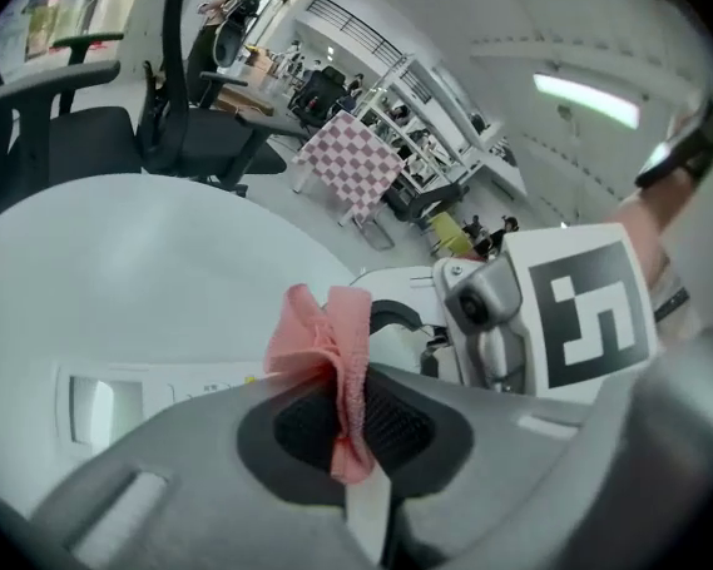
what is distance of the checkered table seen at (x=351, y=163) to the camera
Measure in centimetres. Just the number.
127.5
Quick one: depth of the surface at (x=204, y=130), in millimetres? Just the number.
447
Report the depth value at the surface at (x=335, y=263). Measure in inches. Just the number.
9.8
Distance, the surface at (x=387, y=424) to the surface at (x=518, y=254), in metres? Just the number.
0.099
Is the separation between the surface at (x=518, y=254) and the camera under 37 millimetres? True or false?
false
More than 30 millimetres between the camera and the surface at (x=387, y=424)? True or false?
true
